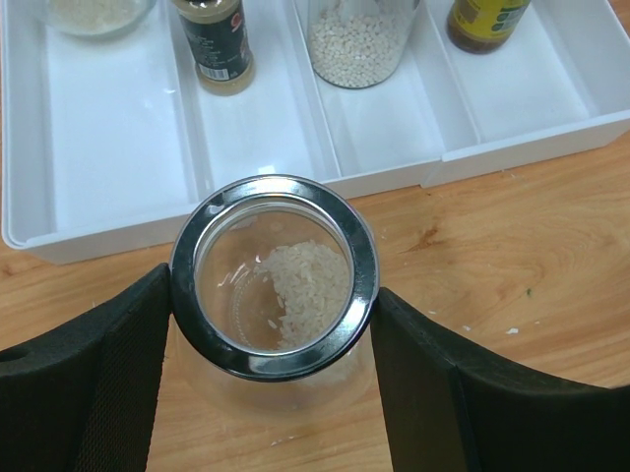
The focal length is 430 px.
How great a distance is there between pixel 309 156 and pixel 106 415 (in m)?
0.222

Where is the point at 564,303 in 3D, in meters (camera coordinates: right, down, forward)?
(0.146, 0.040, 0.259)

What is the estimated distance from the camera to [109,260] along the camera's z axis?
0.253 m

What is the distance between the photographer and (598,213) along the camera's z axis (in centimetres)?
27.6

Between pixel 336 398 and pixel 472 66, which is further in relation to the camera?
pixel 472 66

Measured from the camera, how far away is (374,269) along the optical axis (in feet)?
0.438

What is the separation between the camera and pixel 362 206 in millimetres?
271

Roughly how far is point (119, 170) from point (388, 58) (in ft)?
0.609

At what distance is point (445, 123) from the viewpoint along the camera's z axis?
0.281m

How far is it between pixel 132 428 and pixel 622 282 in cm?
28.4

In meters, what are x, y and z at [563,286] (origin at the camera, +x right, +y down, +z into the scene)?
(0.147, 0.030, 0.261)

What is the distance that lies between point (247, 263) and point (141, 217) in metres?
0.102

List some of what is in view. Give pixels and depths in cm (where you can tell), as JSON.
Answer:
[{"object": "white divided tray", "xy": [106, 147], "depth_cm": 27.2}, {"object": "clear glass jar", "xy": [274, 276]}]

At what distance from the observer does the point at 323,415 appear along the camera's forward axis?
23.3 centimetres

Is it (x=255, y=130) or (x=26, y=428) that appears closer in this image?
(x=26, y=428)

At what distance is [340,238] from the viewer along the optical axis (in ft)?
0.459

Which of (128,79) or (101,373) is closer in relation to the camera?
(101,373)

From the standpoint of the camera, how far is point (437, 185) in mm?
277
